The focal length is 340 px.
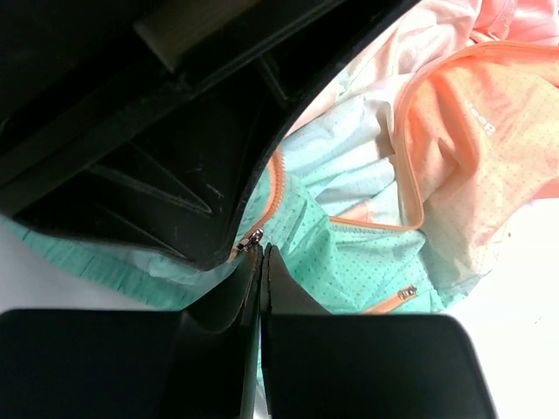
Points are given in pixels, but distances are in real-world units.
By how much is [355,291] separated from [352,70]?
0.216 metres

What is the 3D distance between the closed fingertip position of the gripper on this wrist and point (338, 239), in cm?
17.3

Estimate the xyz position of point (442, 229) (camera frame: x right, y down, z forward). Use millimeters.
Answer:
(155, 14, 325)

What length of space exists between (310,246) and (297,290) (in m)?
0.168

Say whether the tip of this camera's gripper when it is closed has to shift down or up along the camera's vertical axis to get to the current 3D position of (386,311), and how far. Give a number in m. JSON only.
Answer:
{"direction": "down", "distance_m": 0.076}

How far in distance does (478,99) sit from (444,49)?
0.076 m

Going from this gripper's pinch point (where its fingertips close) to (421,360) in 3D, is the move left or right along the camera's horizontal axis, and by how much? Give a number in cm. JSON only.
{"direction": "right", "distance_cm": 1.9}

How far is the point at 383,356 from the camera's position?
0.104ft

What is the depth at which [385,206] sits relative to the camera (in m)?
0.339

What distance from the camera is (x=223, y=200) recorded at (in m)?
0.103

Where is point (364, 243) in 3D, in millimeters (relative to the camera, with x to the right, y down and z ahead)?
(80, 28, 323)

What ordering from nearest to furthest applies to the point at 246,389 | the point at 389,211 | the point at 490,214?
1. the point at 246,389
2. the point at 490,214
3. the point at 389,211

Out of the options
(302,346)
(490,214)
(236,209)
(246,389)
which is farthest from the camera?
(490,214)

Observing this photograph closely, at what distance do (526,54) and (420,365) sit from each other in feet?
1.519

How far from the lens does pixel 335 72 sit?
6.9 cm

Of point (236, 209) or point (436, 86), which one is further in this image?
point (436, 86)

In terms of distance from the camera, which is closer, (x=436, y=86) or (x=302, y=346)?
(x=302, y=346)

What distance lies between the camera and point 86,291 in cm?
24.9

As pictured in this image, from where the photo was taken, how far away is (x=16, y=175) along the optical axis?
2.36 inches

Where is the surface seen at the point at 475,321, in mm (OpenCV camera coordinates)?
(220, 120, 380)

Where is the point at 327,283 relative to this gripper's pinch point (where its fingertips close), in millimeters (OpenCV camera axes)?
(44, 37, 117)

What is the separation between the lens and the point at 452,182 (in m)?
0.317

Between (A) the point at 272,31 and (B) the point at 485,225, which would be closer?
(A) the point at 272,31

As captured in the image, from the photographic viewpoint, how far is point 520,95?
0.344 m

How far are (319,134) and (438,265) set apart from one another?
0.587ft

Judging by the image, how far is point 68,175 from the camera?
0.063m

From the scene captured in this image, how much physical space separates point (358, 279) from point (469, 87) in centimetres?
22.9
